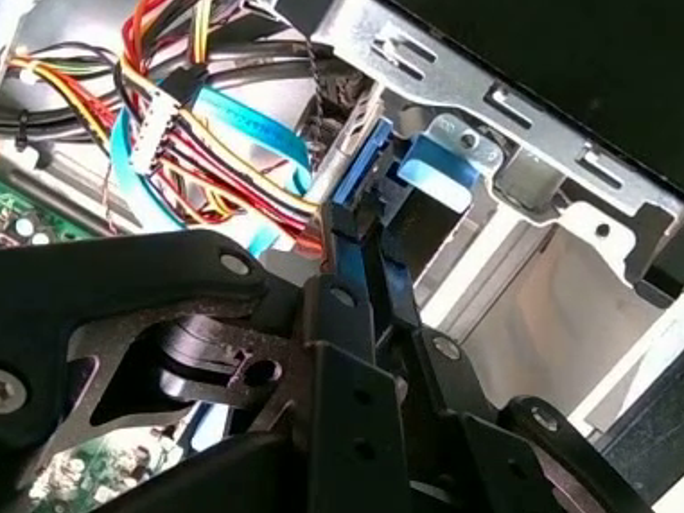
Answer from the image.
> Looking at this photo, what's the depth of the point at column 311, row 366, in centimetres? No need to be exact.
10 cm.
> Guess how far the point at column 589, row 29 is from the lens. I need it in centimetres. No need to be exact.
Its depth is about 13 cm.
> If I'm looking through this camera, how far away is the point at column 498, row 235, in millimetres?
I'd estimate 165 mm.
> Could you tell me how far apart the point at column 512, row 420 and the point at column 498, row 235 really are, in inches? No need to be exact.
I'd say 2 in.
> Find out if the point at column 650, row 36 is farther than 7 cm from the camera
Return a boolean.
true
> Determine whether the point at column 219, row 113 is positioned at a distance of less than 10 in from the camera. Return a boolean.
true
